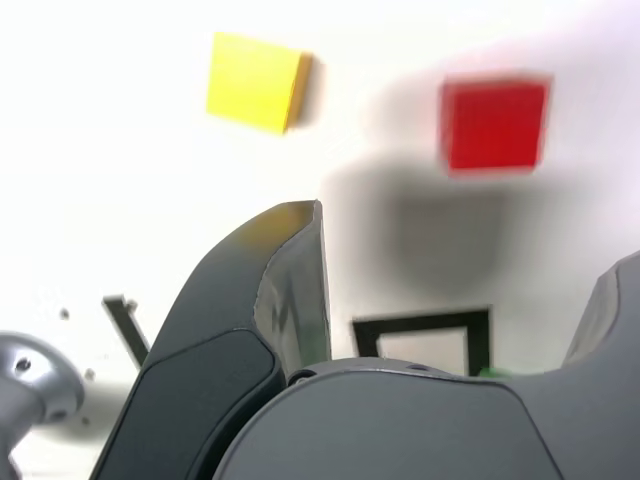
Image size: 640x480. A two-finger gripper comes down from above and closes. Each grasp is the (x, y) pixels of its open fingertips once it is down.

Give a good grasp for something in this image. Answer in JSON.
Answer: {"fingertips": [[404, 155], [566, 76]]}

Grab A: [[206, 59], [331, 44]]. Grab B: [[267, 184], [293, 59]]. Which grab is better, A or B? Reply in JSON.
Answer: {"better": "A", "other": "finger_hits_object"}

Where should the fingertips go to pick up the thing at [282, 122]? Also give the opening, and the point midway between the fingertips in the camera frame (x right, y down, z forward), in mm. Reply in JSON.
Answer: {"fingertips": [[201, 80], [339, 74]], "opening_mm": 75, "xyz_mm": [-26, -87, 207]}

